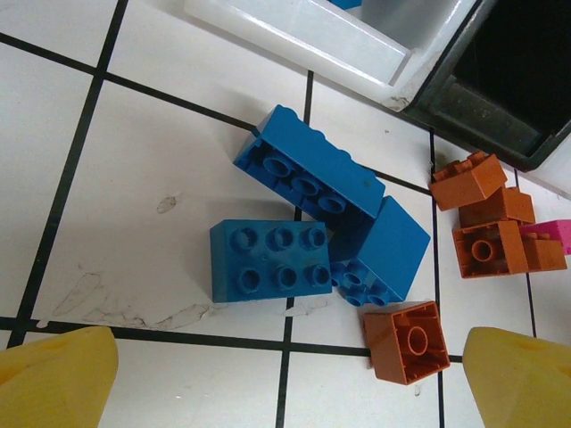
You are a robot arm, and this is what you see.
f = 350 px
<question>If you index the photo as a matrix with rows counted from the top, does the blue brick at (264, 259) sit in a later row than the orange-brown lego at (468, 182)?</question>
<answer>Yes.</answer>
<question>Using pixel coordinates with the origin at the top-left corner, does the blue brick at (264, 259) have a larger x value than the orange-brown lego at (468, 182)?</question>
<answer>No.</answer>
<question>Which of the orange-brown brick at (508, 204) or the blue brick at (264, 259) could the wrist camera touch with a shorter straight move?</question>
<answer>The blue brick.</answer>
<question>Would telling the robot to swing its gripper rightward in the camera frame send it away from it or toward it, with respect to the orange-brown lego at (468, 182)?</question>
<answer>Toward it.</answer>
<question>Would the blue brick at (264, 259) need a longer hook than the orange-brown brick at (508, 204) to pull it in to the camera?</question>
<answer>No.</answer>
<question>Would the orange-brown brick at (508, 204) survive a crop that discards everything to the left of the gripper?</question>
<answer>Yes.</answer>
